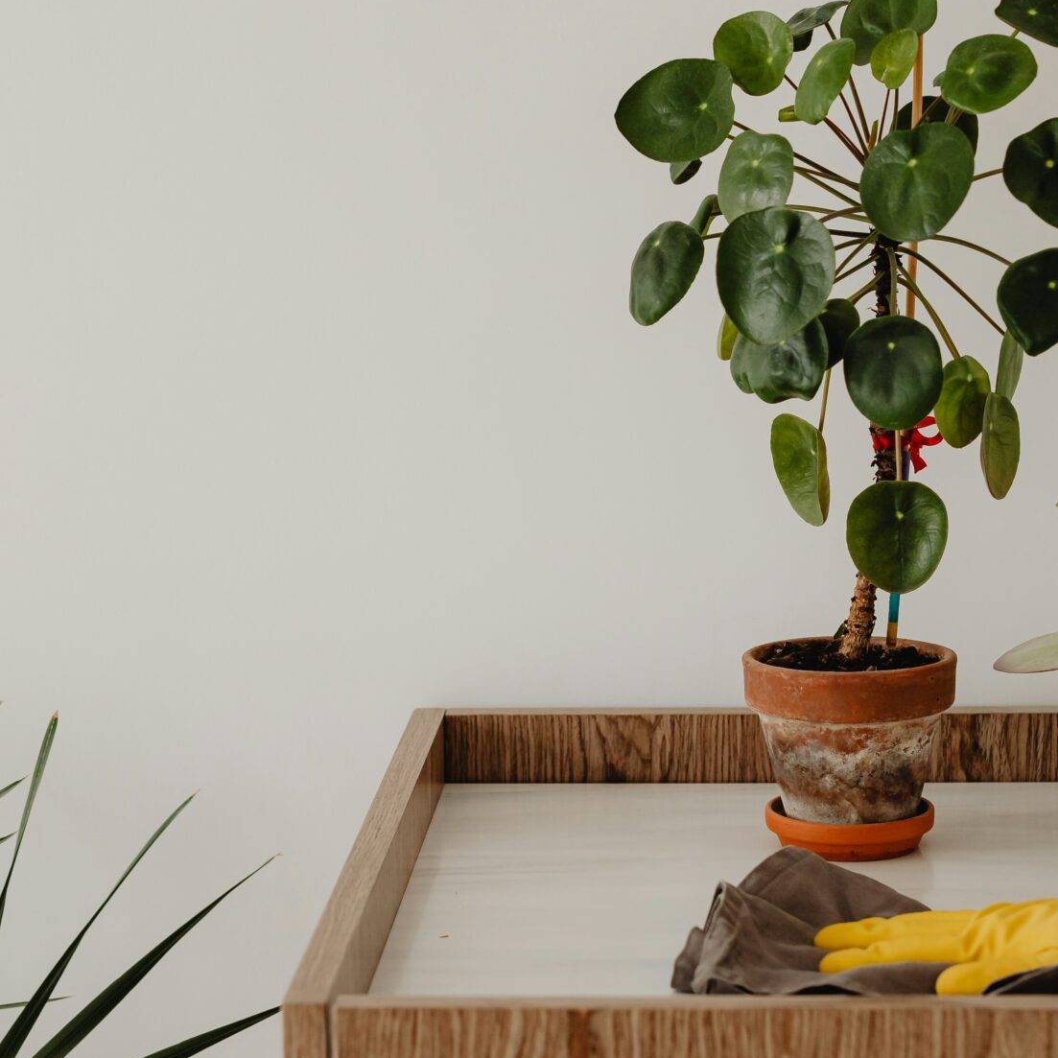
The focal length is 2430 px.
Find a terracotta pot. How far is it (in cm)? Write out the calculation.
Pixel: (852, 747)
Opposite edges: (830, 855), (902, 641)
Size in pixels = √((902 − 830)² + (855 − 641)²) = 226 px
True size ≈ 11.2 cm
Depth = focal length × true size / size in pixels = 2430 × 11.2 / 226 = 120.4 cm
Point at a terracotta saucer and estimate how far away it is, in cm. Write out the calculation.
Pixel: (850, 835)
Opposite edges: (771, 831), (924, 837)
Size in pixels = √((924 − 771)² + (837 − 831)²) = 153 px
True size ≈ 7.6 cm
Depth = focal length × true size / size in pixels = 2430 × 7.6 / 153 = 120.7 cm
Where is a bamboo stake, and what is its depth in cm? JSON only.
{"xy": [911, 258], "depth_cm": 121.2}
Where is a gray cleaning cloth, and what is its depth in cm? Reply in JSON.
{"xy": [842, 894], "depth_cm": 113.5}
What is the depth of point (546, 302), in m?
1.367
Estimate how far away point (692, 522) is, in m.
1.378
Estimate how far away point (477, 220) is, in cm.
136.7
